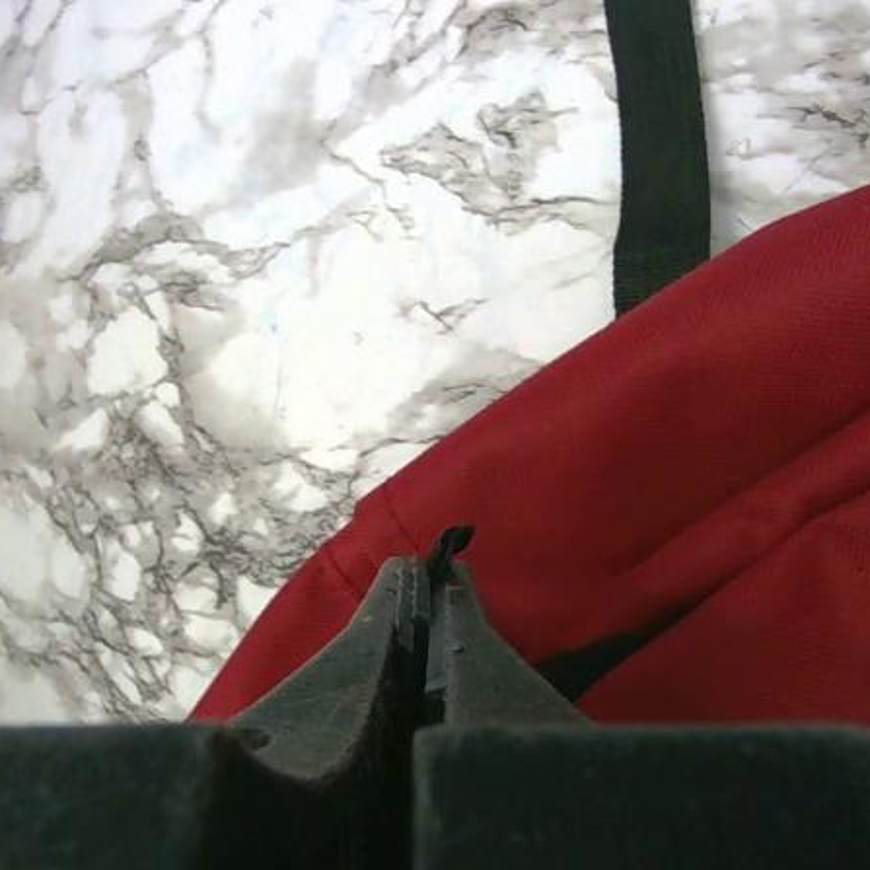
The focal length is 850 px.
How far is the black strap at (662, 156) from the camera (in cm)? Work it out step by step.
Actual size ≈ 2.4 cm
Edges: (621, 158), (704, 155)
Size in the image = √((704 - 621)² + (158 - 155)²) = 83 px
Depth = focal length × actual size / size in the image = 850 × 2.4 / 83 = 24.6 cm
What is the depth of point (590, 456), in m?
0.188
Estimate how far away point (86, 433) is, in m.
0.390
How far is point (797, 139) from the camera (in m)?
0.220
